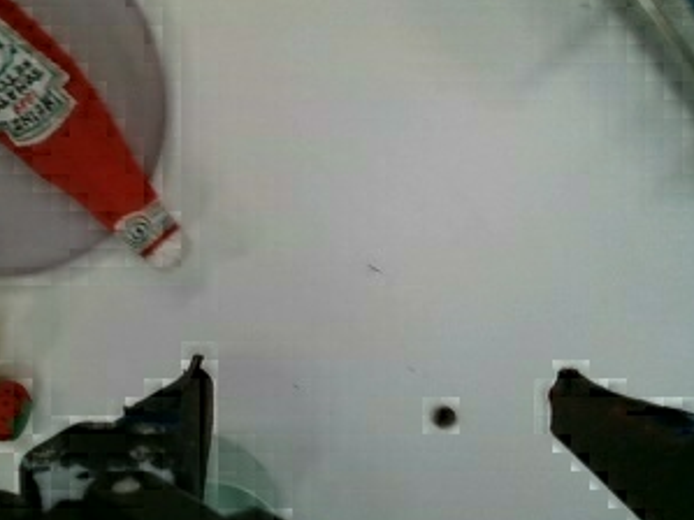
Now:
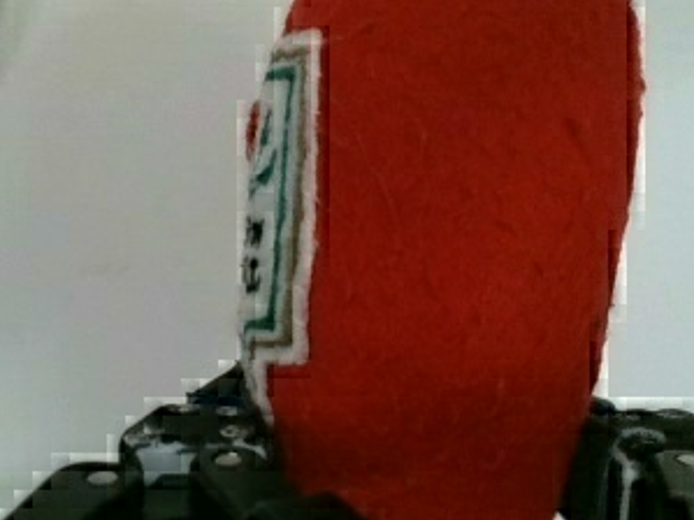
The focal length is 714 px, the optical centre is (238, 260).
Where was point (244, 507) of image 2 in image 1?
on the gripper
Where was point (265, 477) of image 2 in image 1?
on the gripper
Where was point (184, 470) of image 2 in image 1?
moved
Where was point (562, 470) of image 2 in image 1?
on the gripper
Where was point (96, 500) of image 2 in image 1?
on the gripper
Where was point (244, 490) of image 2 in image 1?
on the gripper
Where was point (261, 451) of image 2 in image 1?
on the gripper
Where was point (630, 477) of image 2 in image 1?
on the gripper
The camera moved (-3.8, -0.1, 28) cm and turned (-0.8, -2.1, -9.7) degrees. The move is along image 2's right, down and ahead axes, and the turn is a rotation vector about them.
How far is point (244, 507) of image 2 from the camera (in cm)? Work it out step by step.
Same point in image 1: it moves with the camera, so can't triangulate
Depth by eye ~ 9.4 cm
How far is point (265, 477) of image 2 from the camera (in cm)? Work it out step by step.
Same point in image 1: it moves with the camera, so can't triangulate
Depth by eye ~ 10.5 cm
